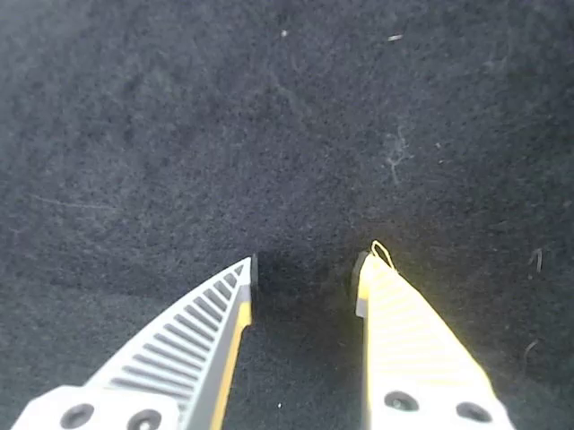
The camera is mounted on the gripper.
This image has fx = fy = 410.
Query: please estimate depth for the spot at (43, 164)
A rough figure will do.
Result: 0.11 meters.
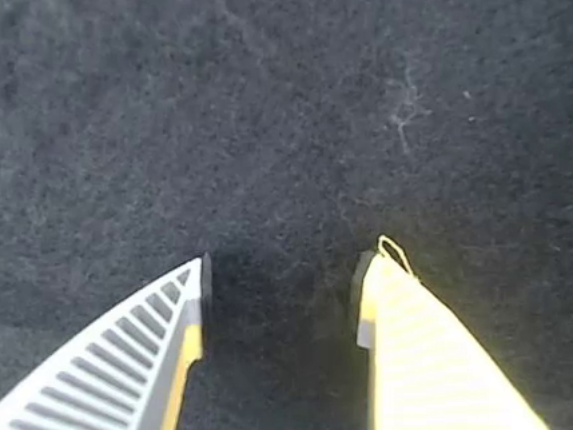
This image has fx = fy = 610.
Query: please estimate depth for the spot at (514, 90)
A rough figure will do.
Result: 0.11 meters.
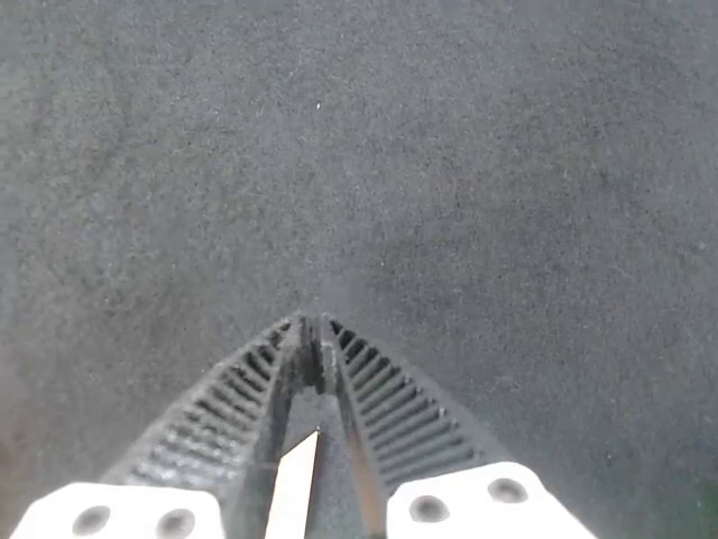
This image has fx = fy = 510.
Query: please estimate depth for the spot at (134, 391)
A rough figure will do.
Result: 0.16 meters.
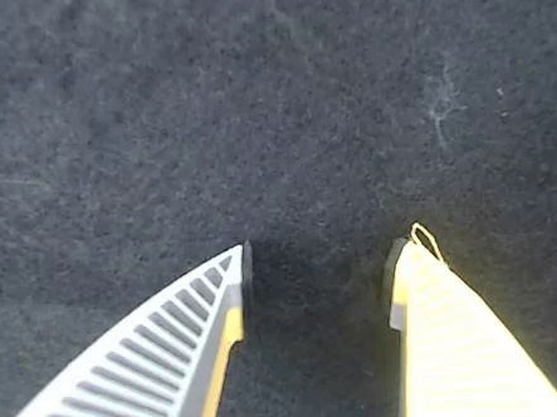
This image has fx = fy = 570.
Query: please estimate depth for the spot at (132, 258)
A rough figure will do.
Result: 0.12 meters.
